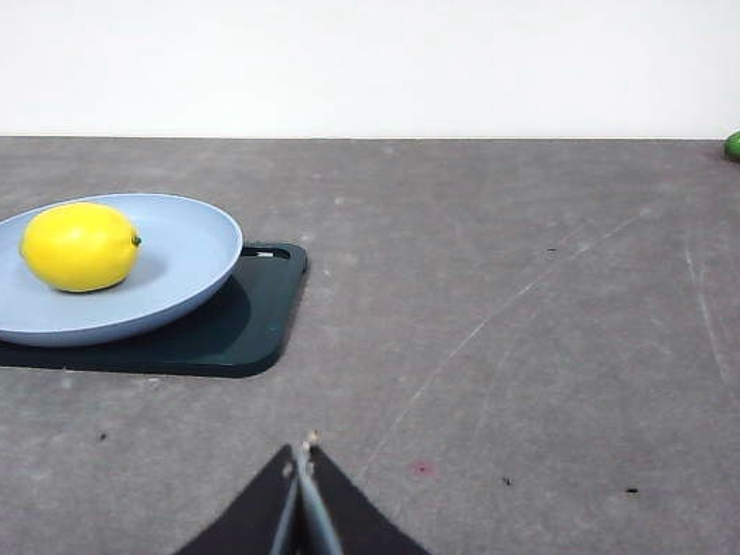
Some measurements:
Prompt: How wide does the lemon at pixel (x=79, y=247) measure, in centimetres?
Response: 7.2

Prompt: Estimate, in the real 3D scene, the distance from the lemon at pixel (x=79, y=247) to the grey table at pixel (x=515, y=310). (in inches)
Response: 10.9

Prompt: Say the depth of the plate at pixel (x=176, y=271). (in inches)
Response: 17.7

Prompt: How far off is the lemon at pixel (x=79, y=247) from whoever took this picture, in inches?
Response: 15.7

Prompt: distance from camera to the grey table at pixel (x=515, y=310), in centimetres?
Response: 40.8

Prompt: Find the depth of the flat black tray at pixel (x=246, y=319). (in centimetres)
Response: 40.4

